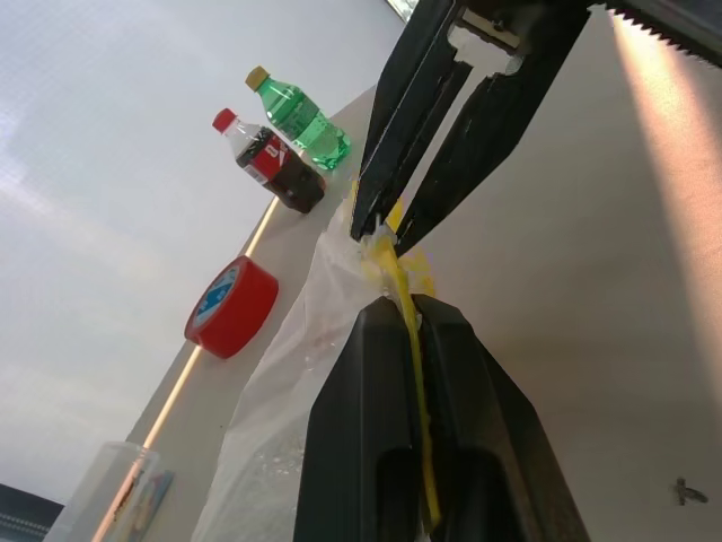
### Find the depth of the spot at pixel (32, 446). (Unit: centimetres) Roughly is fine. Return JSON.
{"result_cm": 64}

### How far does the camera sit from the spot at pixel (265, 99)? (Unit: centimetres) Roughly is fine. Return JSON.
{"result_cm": 61}

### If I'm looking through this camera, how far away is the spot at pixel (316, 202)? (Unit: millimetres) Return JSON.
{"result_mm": 647}

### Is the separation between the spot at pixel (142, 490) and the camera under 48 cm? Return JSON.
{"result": true}

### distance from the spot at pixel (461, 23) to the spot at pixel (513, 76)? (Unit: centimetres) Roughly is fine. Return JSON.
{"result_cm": 2}

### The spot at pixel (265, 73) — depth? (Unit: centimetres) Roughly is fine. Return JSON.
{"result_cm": 60}

